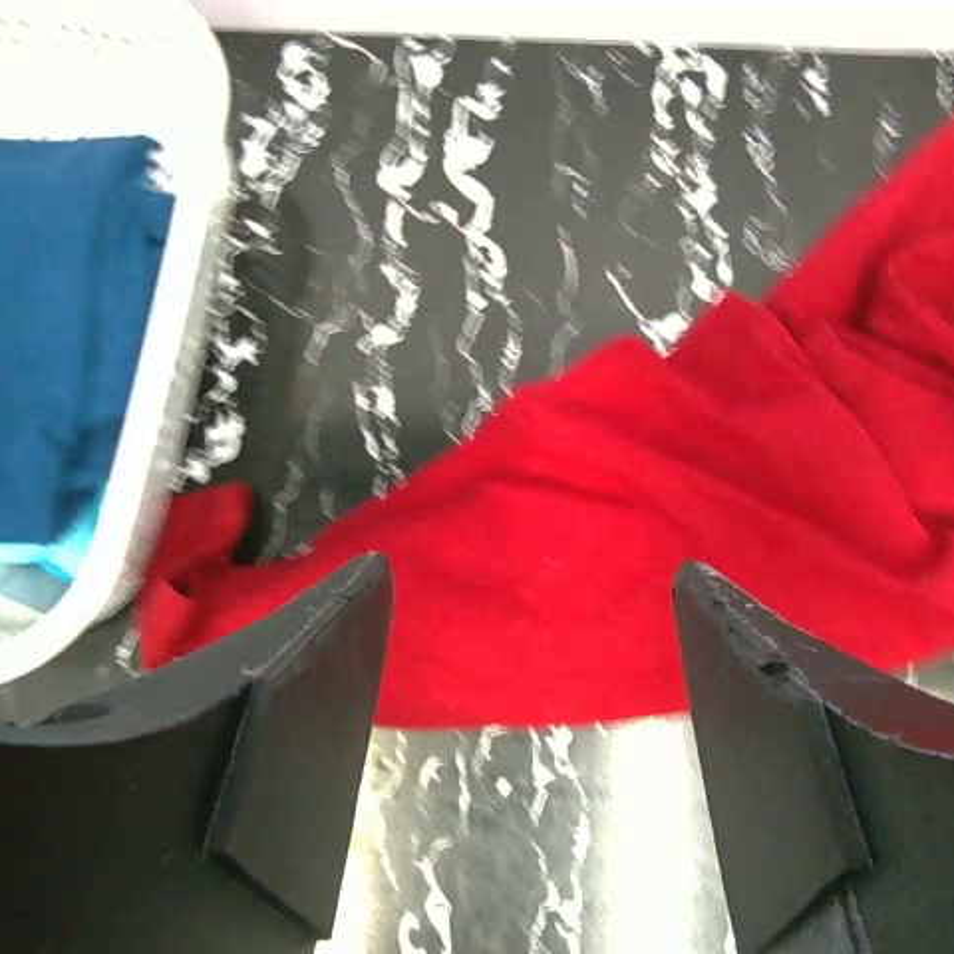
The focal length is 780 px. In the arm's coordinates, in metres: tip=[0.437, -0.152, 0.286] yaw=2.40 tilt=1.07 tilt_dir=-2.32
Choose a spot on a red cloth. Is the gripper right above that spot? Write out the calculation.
Red cloth: at (917, 448)
Spot straight below the gripper: (522, 624)
Gap right in the image: about 0.205 m
Gap up in the image: about 0.093 m
Image right, in the arm's axes = (cos(yaw), sin(yaw)) = (cos(2.40), sin(2.40)) = (-0.737, 0.675)
Image up, in the arm's axes = (-sin(yaw), cos(yaw)) = (-0.675, -0.737)
Move = gap right * image right + gap up * image up = 0.205 * (-0.737, 0.675) + 0.093 * (-0.675, -0.737) = (-0.214, 0.070) m
New position = tip + move = (0.437, -0.152) + (-0.214, 0.070) = (0.223, -0.082) m
Distance to move = sqrt((-0.214)^2 + 0.070^2) = 0.225 m
Lined up (within 0.02 m)? 0.225 >= 0.02, so no
